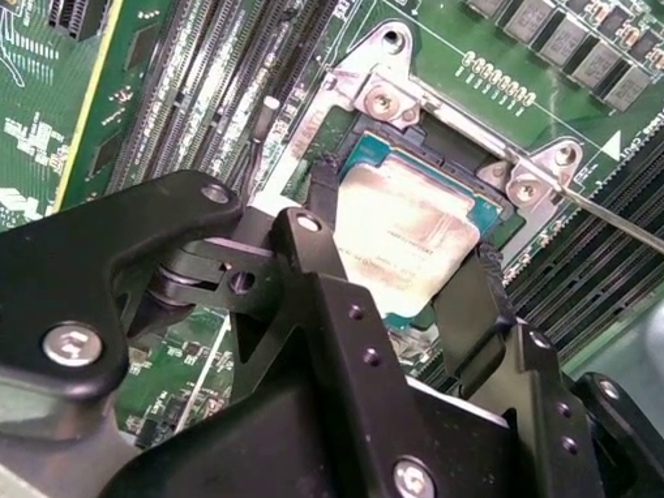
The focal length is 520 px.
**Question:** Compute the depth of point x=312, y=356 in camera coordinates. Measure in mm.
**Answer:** 80 mm

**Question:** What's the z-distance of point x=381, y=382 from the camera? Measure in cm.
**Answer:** 7.3 cm

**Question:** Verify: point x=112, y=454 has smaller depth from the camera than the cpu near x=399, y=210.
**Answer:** yep

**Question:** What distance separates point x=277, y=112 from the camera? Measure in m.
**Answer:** 0.137 m

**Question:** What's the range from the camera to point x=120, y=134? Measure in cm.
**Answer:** 13.6 cm

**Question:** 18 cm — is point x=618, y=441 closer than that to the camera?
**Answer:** yep

